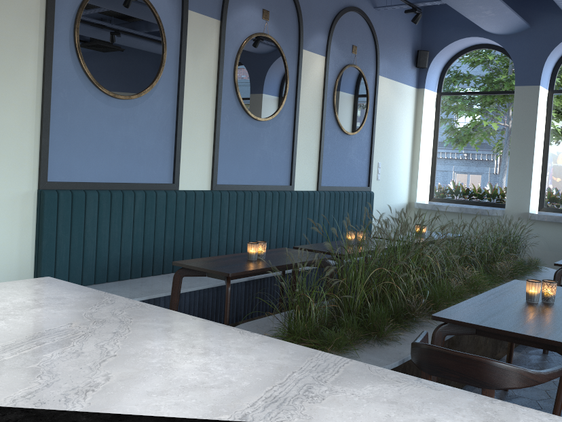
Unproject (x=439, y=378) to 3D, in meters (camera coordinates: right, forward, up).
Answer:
(0.95, 3.65, -1.01)

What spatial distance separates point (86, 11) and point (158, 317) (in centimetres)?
364

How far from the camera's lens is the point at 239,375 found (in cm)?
91

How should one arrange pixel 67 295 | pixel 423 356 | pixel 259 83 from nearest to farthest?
pixel 67 295 → pixel 423 356 → pixel 259 83

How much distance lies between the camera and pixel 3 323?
1.10m

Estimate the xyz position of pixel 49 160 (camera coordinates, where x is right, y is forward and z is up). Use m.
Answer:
(-1.60, 4.15, 0.35)

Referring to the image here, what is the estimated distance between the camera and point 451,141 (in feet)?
30.0

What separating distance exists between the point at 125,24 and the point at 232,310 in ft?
7.95

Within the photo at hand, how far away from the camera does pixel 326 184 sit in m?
7.09

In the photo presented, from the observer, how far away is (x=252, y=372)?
92 cm

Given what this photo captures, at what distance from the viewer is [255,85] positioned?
5.85 m

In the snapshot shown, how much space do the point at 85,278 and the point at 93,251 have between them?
0.20 m

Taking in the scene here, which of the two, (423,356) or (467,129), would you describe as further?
(467,129)

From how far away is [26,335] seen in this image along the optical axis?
104 centimetres

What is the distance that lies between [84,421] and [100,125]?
383cm

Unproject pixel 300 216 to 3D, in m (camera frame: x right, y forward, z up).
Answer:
(0.21, 6.57, -0.06)

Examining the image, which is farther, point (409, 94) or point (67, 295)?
point (409, 94)

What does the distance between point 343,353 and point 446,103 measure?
6880 millimetres

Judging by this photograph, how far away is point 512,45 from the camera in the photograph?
810cm

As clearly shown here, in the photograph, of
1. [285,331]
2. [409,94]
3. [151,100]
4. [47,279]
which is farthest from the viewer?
[409,94]

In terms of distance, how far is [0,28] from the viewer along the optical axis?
3785mm

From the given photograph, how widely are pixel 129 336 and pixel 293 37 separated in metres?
5.63
